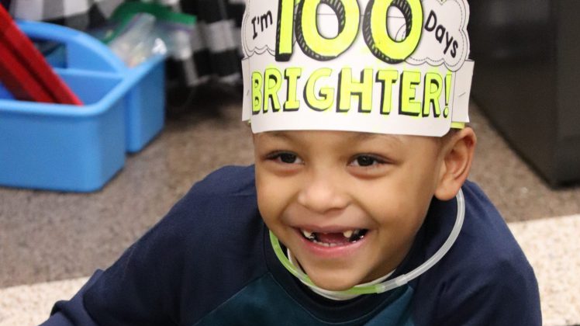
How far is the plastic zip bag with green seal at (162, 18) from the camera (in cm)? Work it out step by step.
Endpoints: (103, 34), (196, 25)
Physical size ≈ 11.4 cm
Size in pixels = √((196 − 103)² + (34 − 25)²) = 93 px
Focal length ≈ 1690 px
Distance = focal length × physical size / size in pixels = 1690 × 11.4 / 93 = 207.2 cm
